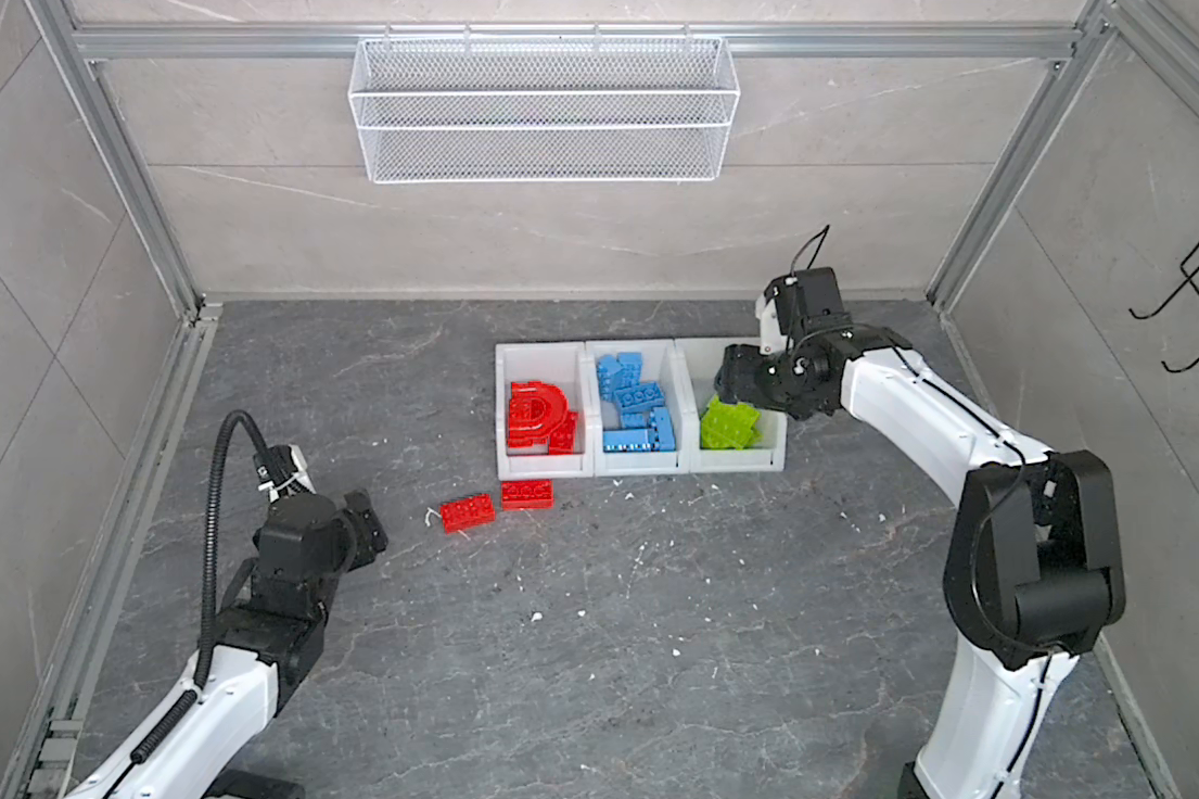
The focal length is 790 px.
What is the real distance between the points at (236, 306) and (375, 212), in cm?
27.9
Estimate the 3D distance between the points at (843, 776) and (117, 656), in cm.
79.1
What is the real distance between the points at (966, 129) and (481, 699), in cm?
94.3
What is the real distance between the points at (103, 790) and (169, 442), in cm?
68.3
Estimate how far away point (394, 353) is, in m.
1.162
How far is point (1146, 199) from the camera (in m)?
0.871
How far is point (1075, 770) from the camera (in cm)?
80.8
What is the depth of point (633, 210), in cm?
116.1
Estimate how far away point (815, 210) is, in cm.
114.6
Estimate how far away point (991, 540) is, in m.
0.514
